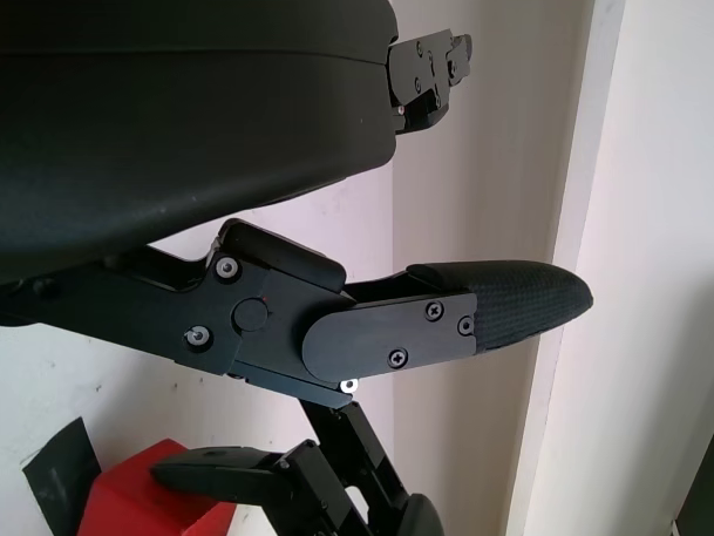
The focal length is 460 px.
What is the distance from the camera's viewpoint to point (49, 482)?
0.592 feet

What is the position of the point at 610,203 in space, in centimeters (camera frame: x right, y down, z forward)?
(29.4, -7.5, 53.0)

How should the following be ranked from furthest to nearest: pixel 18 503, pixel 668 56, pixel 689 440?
1. pixel 689 440
2. pixel 668 56
3. pixel 18 503

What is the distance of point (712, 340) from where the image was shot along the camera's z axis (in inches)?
23.15

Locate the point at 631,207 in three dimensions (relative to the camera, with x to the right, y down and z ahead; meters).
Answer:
(0.318, -0.071, 0.530)

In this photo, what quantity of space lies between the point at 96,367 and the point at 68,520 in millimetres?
63

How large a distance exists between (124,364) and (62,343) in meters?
0.039

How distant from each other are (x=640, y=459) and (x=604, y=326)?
0.805 ft

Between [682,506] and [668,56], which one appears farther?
[682,506]

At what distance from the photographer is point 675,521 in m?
0.730

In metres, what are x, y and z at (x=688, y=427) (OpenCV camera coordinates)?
(0.469, 0.225, 0.648)

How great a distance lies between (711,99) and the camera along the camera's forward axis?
0.476 m

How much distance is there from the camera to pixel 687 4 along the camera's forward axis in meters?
0.446

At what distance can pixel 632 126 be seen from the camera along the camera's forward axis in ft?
1.624

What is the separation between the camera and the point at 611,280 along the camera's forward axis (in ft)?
1.864

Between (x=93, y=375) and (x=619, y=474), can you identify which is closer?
(x=93, y=375)

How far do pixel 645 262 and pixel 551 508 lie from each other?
17.11 inches

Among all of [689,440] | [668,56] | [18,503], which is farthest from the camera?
[689,440]

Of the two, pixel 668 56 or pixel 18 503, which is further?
pixel 668 56

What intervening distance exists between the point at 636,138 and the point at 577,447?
0.447 m

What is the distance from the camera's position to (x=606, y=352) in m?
0.610

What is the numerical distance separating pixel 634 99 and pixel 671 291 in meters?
0.243

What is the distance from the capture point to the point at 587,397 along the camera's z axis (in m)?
0.642
